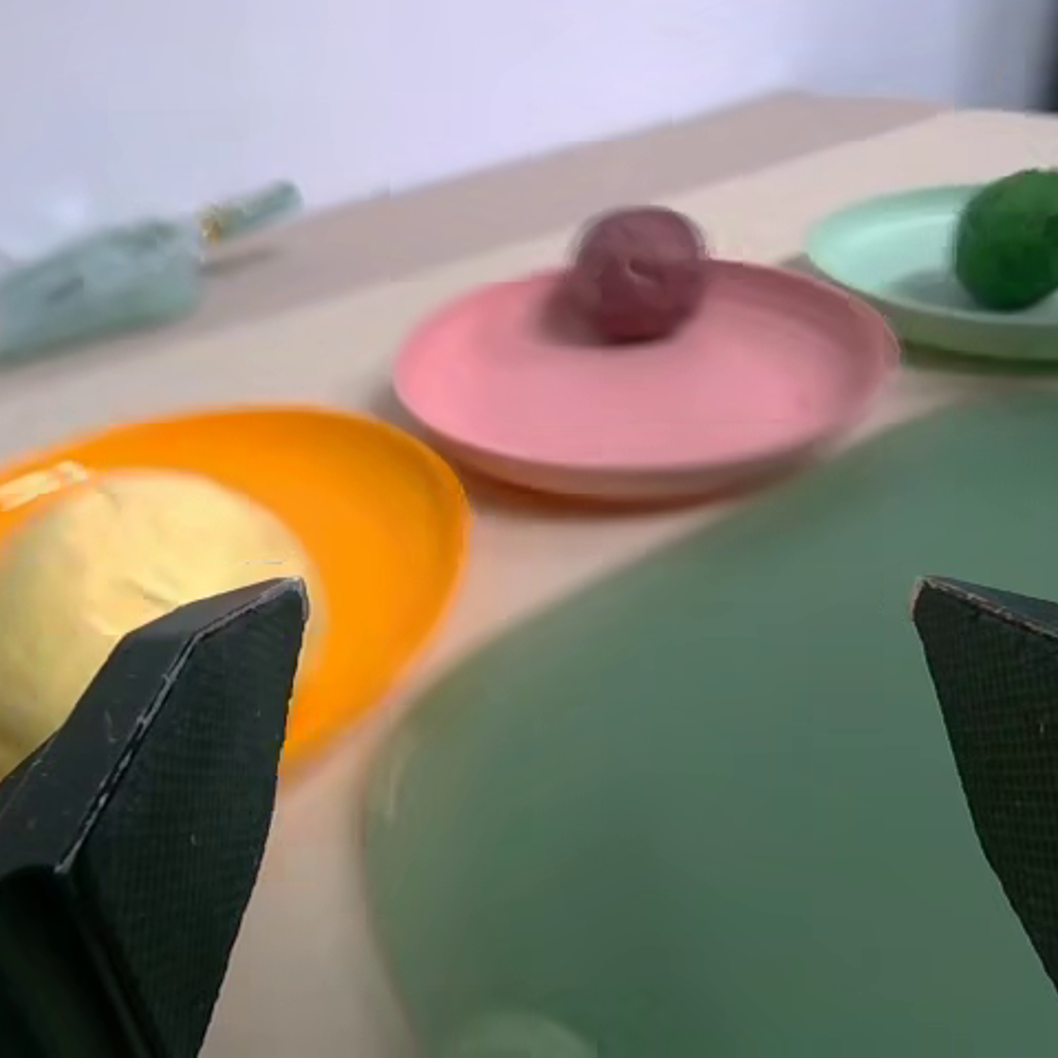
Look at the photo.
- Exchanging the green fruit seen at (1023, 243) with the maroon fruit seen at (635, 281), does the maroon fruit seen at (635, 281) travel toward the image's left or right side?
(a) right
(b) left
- (a) right
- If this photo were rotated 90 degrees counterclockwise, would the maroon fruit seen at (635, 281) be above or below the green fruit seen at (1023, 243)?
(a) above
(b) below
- (b) below
